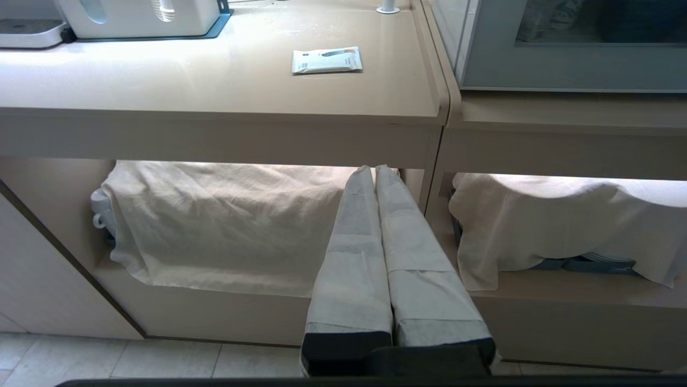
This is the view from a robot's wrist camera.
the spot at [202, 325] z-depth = 1054 mm
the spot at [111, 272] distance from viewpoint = 901 mm
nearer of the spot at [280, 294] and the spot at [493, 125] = the spot at [493, 125]
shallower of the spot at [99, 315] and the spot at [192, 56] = the spot at [192, 56]
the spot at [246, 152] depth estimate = 558 mm
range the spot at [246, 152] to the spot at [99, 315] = 868 mm
